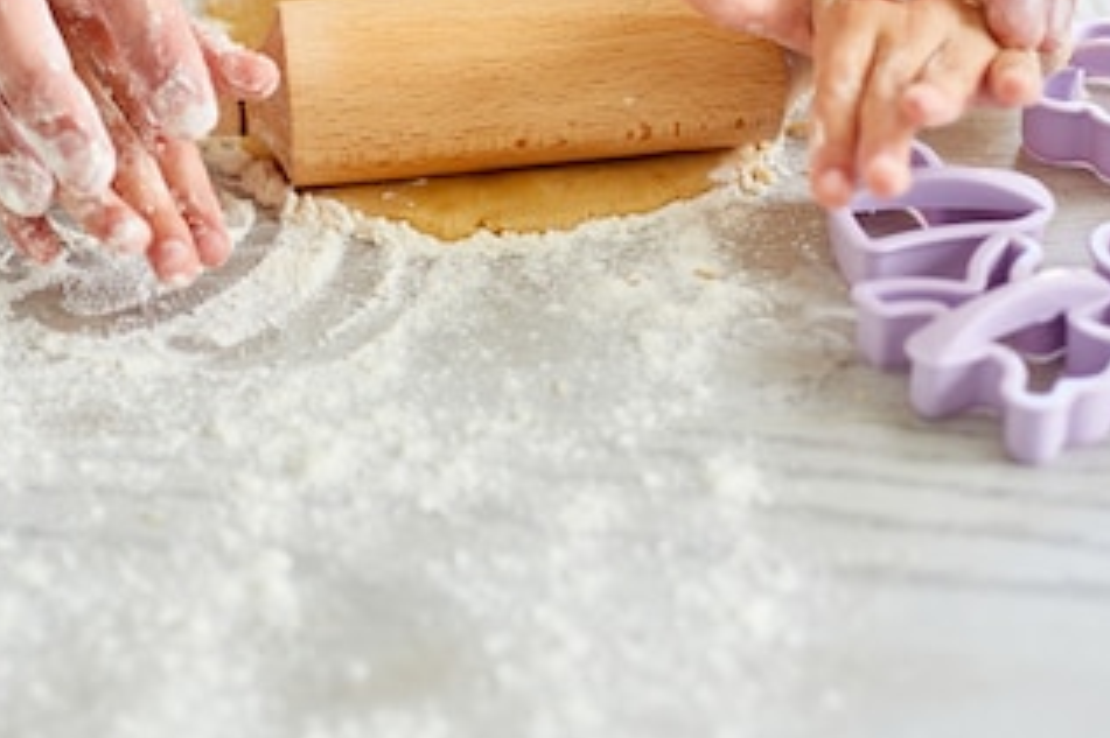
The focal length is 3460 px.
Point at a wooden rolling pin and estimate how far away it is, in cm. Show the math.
Location: (505, 78)
Edge pixels: (246, 113), (786, 71)
Size in pixels = sqrt((786 - 246)**2 + (113 - 71)**2) = 542 px
Actual size ~ 16.7 cm
Distance from the camera = focal length * actual size / size in pixels = 3460 * 16.7 / 542 = 106.6 cm
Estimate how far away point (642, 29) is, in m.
1.076
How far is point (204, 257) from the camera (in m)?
1.010
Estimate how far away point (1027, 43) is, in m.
1.017
